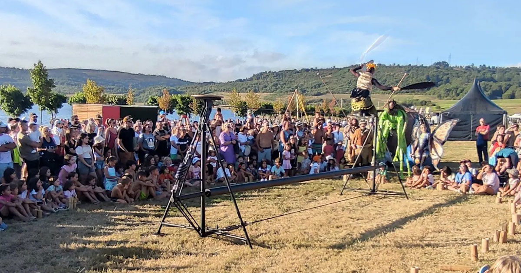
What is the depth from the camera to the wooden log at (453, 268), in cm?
435.9
